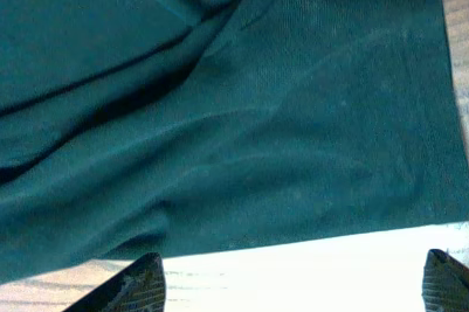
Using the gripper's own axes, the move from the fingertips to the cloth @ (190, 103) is 0.058m to the left, 0.002m up and 0.134m forward.
